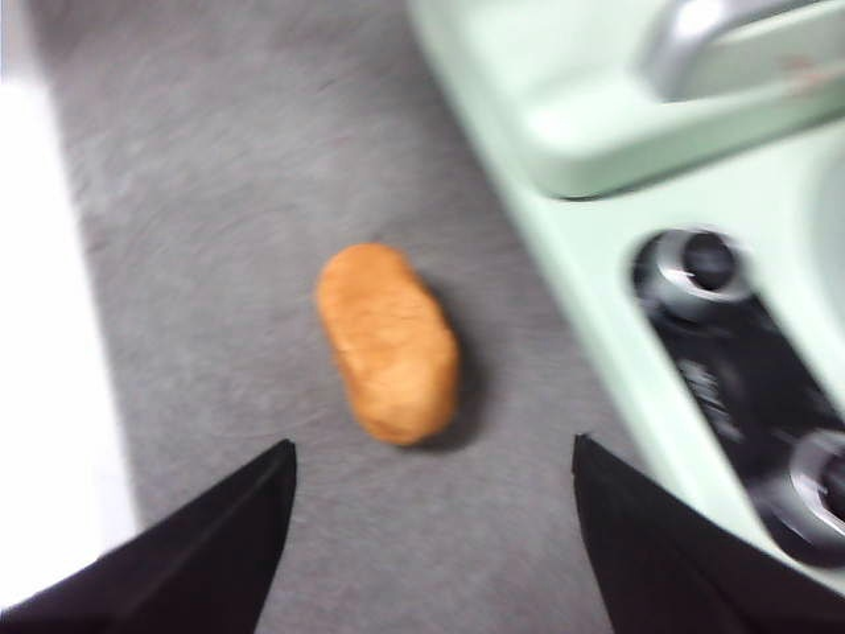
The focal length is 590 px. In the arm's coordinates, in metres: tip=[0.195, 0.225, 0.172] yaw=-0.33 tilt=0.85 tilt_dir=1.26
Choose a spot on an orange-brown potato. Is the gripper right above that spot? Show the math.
Orange-brown potato: pixel (394, 346)
Where the gripper would land: (437, 543)
Error right in the image ≈ -0.018 m
Error up in the image ≈ 0.069 m
Image right, in the arm's axes = (cos(yaw), sin(yaw)) = (cos(-0.33), sin(-0.33)) = (0.946, -0.324)
Image up, in the arm's axes = (-sin(yaw), cos(yaw)) = (0.324, 0.946)
Move = error right × image right + error up × image up = -0.018 × (0.946, -0.324) + 0.069 × (0.324, 0.946) = (0.005, 0.071) m
Target = tip + move = (0.195, 0.225) + (0.005, 0.071) = (0.200, 0.296) m
Distance to move = √(0.005² + 0.071²) = 0.071 m
Lined up (within 0.02 m)? 0.071 ≥ 0.02, so no
